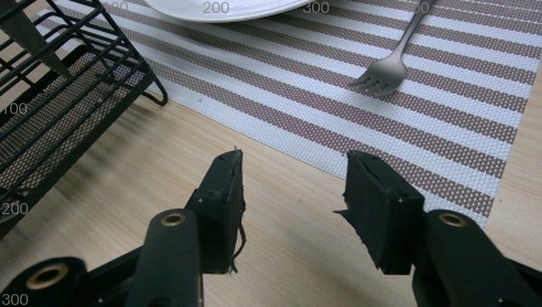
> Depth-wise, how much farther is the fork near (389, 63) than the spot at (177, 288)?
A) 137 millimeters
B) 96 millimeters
A
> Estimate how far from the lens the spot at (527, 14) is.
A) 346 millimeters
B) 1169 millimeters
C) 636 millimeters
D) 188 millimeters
D
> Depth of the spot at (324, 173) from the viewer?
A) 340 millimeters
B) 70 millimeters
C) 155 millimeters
C
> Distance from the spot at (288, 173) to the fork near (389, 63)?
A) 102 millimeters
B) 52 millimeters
A
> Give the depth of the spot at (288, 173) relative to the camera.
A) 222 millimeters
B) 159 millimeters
B
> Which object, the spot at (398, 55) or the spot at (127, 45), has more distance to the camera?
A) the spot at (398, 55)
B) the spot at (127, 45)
A
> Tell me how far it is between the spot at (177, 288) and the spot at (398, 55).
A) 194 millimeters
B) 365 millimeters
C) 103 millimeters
A
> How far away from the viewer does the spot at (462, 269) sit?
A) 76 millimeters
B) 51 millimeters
B
